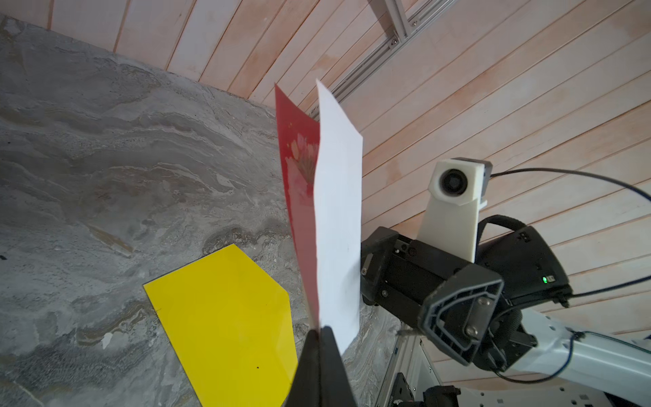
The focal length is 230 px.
| camera-to-spot at pixel x=448, y=227 distance | 7.7 inches |
| the spot at pixel x=102, y=234 distance to camera | 9.8 inches |
| depth reading for the spot at pixel x=155, y=141 | 13.4 inches |
